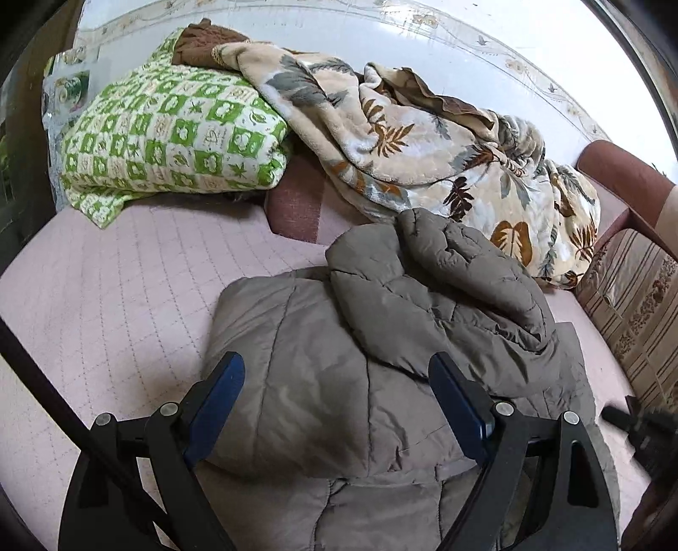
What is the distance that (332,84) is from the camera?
1.212 ft

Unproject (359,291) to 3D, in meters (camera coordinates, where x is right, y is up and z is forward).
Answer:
(0.018, -0.007, 0.212)

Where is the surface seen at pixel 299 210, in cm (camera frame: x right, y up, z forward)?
(-6.4, 12.3, 42.8)

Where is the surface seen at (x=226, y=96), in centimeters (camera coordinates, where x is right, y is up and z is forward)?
(-15.3, 25.5, 26.6)

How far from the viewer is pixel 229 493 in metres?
0.12

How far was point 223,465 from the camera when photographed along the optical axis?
128mm

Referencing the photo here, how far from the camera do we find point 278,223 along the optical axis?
442 mm

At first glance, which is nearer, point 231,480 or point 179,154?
point 231,480

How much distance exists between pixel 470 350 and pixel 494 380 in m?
0.03

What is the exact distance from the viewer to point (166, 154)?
0.908ft

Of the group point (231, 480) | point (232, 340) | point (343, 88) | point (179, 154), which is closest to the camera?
point (231, 480)

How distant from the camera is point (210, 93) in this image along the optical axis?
26.2 cm

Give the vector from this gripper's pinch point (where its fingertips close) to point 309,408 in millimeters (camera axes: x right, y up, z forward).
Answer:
(-17, -46, 23)

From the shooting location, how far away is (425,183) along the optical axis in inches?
15.39

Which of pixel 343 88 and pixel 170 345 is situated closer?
pixel 170 345

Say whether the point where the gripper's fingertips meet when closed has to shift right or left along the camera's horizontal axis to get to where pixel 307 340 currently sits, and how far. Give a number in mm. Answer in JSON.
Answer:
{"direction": "left", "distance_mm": 22}

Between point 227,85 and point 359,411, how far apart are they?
0.42 meters

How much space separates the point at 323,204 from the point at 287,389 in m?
0.33

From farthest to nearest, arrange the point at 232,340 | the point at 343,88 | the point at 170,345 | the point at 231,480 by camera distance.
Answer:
the point at 343,88, the point at 170,345, the point at 232,340, the point at 231,480

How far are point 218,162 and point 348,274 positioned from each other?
237 millimetres

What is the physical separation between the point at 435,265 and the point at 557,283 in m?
0.51

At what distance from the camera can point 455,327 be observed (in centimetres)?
18.0

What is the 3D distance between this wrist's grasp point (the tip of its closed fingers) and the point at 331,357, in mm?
55

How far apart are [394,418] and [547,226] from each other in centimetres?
53.1

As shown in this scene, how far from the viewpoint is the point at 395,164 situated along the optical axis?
381 millimetres

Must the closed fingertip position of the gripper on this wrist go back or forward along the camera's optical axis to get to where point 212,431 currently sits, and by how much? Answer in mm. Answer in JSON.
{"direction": "back", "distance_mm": 59}
